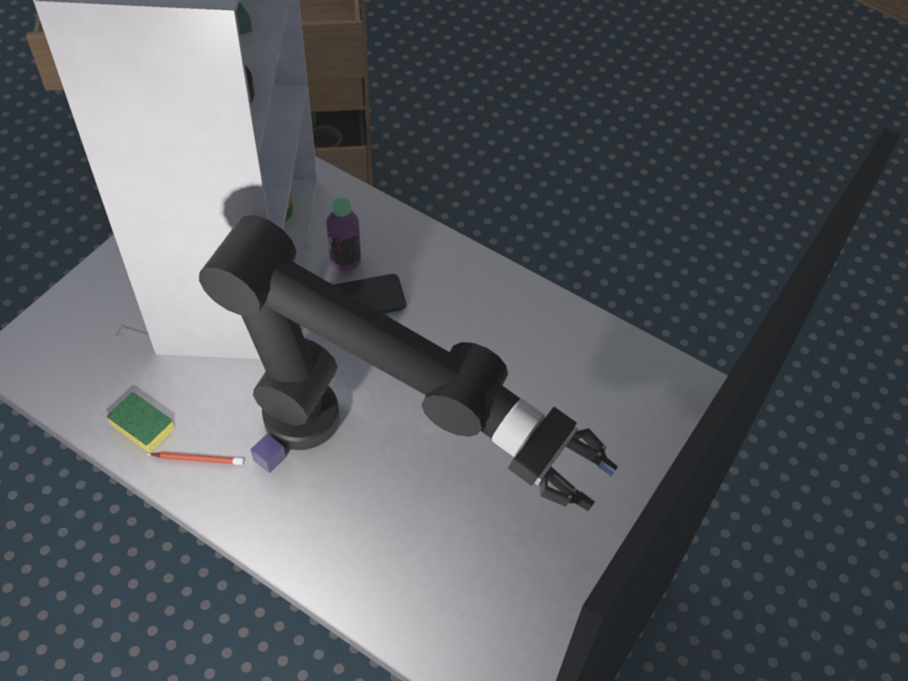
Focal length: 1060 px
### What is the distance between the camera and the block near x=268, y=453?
5 feet

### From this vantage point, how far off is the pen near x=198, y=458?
5 feet

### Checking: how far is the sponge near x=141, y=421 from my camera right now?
5 feet

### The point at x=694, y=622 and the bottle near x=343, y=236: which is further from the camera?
The point at x=694, y=622

